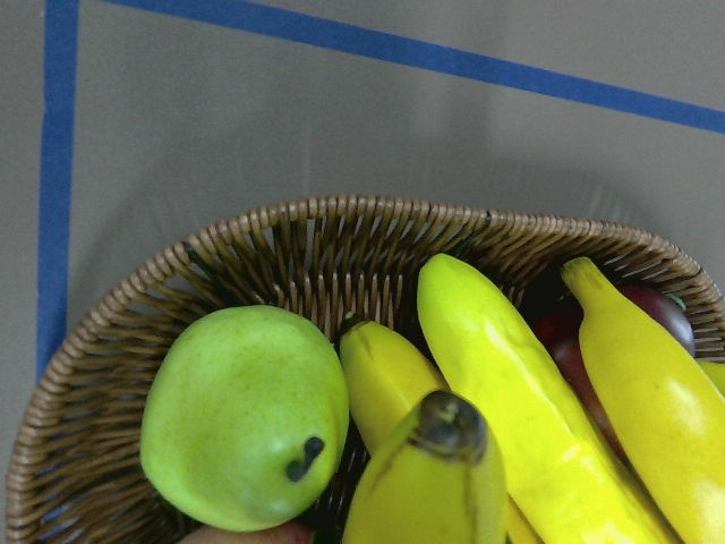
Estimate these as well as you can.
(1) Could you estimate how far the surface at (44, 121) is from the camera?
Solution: It's roughly 18.0 cm from the lens.
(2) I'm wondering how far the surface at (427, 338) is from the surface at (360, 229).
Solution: ~4.6 cm
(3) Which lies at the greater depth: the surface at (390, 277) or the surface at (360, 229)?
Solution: the surface at (390, 277)
